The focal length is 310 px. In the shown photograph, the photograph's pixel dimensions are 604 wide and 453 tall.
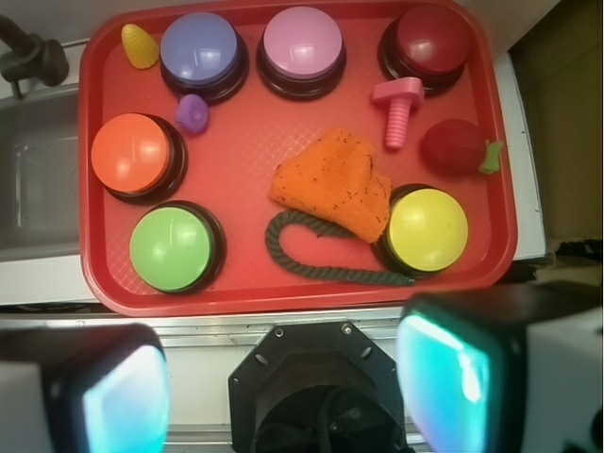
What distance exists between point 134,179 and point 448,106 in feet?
1.032

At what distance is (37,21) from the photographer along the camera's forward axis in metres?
0.271

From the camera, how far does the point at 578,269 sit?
30.1cm

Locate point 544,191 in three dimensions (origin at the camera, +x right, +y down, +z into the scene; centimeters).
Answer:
(27.8, -4.3, 31.7)

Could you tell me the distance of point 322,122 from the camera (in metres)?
0.302

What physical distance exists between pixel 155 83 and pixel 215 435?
345mm

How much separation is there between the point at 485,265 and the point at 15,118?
0.504m

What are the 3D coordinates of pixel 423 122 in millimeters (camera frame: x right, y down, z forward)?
(138, -110, 309)

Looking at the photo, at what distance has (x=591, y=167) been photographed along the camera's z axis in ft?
0.882

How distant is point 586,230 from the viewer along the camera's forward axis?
0.930ft

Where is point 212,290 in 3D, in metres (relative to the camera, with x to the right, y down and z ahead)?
(-0.069, 0.055, 0.290)

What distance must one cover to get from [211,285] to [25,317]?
0.193 m

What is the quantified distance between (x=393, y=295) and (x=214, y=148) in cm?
21.7

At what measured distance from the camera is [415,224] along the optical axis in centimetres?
26.4

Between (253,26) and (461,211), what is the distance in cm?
27.1

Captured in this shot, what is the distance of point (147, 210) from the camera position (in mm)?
294

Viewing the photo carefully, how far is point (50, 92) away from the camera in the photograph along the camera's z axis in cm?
30.2

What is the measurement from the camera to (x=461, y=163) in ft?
0.912
